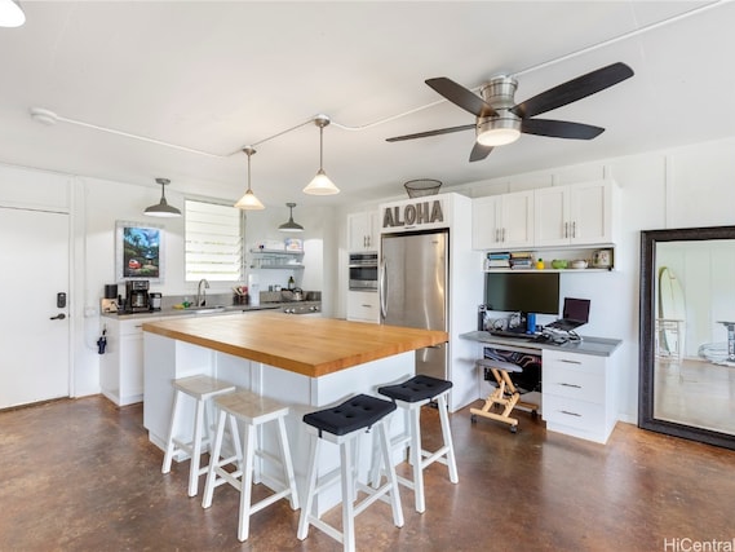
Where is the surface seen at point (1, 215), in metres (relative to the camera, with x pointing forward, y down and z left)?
(3.59, -0.61, 3.67)

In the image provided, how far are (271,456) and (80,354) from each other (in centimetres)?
322

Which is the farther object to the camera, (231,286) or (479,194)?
(231,286)

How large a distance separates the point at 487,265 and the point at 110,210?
14.5ft

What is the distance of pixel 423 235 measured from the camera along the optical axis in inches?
153

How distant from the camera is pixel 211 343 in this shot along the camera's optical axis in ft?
7.06

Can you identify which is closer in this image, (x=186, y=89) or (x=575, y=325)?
(x=186, y=89)

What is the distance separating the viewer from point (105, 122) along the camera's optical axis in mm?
2614

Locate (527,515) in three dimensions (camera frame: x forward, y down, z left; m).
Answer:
(2.16, 1.38, -0.92)

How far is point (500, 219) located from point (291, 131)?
2253mm

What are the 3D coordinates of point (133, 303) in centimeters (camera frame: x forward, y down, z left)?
(419, 32, 271)

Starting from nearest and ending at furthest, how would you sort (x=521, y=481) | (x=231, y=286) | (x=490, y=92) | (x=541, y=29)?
(x=541, y=29) < (x=490, y=92) < (x=521, y=481) < (x=231, y=286)

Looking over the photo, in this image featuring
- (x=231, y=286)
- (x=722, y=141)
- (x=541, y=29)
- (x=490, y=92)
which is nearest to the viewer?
(x=541, y=29)

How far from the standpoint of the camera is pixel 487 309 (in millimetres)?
4192

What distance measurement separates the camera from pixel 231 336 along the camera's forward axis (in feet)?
7.48

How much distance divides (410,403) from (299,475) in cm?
77

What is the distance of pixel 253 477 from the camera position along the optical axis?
7.91 ft

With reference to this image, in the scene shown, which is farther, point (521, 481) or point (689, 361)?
point (689, 361)

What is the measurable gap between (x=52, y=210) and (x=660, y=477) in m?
5.94

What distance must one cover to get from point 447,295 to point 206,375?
2.33 meters

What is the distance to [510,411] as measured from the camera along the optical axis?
371 centimetres

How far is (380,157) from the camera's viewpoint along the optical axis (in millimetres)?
3466

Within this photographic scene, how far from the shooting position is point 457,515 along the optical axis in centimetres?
214
